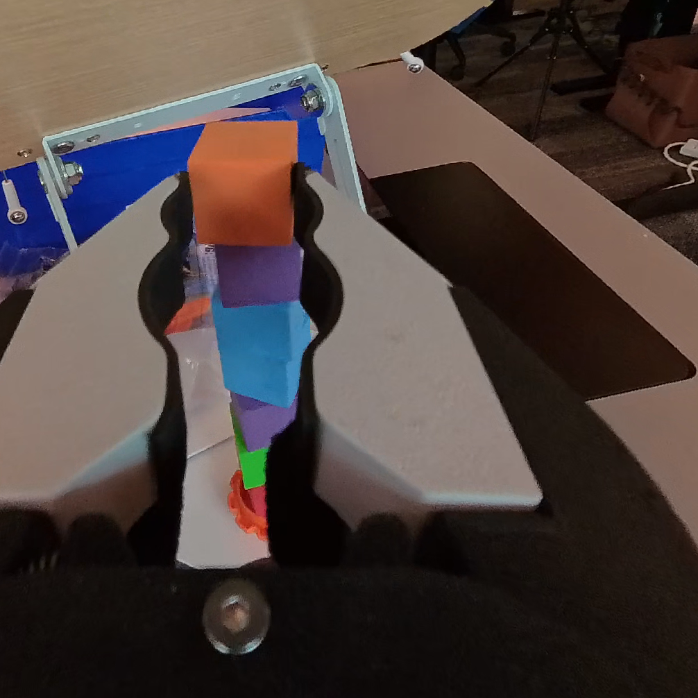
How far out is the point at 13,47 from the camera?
0.452 ft

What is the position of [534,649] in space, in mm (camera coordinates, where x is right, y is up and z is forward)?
(14, -24, 58)

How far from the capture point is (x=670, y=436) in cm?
32.1

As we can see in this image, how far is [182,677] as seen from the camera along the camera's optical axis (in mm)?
51

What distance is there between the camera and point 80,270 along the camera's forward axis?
8.9cm

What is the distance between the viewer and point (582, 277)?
1.313ft

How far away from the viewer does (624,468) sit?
7.8 centimetres

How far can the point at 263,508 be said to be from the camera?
10.15 inches

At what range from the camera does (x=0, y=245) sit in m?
0.372

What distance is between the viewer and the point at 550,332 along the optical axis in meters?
0.366
